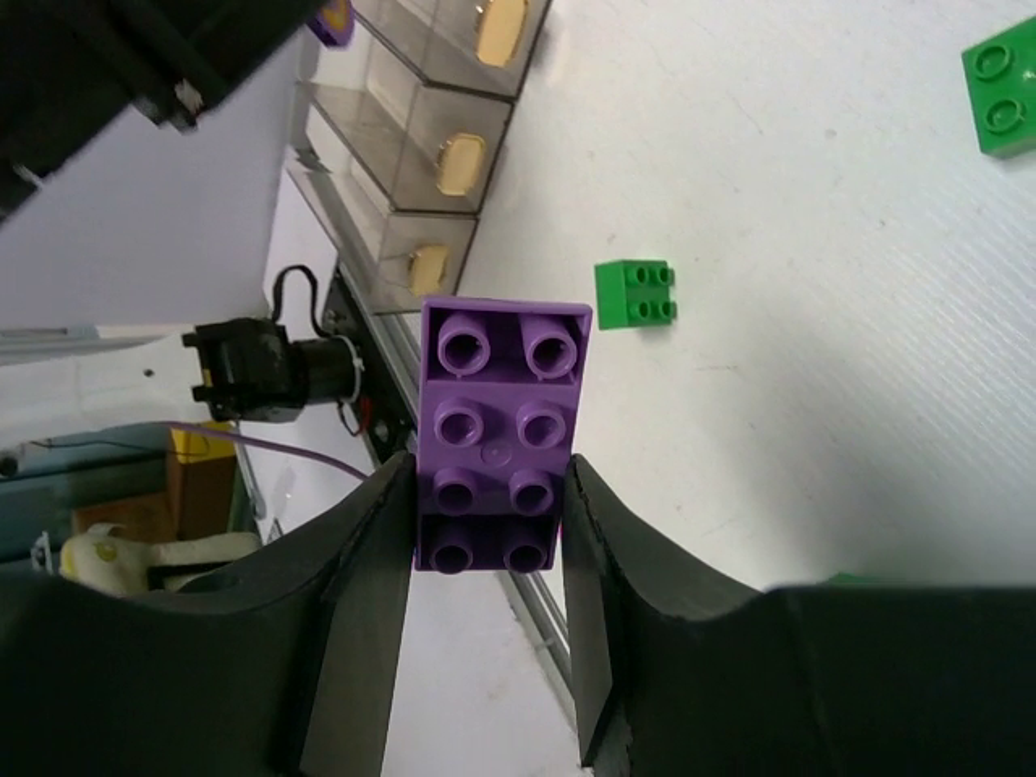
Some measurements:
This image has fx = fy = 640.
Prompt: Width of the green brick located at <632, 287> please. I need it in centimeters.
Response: ~3.5 centimeters

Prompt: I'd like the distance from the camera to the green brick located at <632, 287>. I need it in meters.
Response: ~0.297 meters

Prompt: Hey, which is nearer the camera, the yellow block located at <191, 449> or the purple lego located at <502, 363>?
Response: the purple lego

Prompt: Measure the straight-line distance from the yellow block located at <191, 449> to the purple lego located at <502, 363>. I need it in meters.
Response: ~2.960 meters

